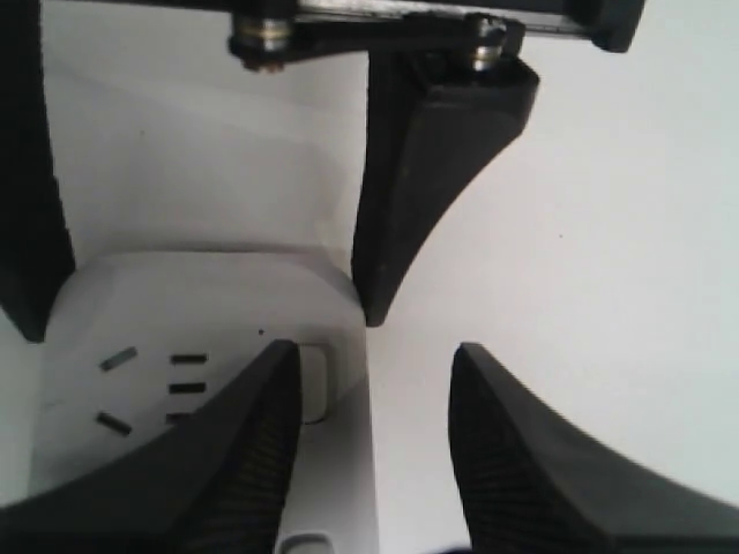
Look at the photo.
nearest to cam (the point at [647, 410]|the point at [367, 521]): the point at [367, 521]
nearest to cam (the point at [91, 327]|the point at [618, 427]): the point at [91, 327]
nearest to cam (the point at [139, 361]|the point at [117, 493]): the point at [117, 493]
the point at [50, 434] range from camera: 114 millimeters
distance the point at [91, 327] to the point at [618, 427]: 148 millimeters
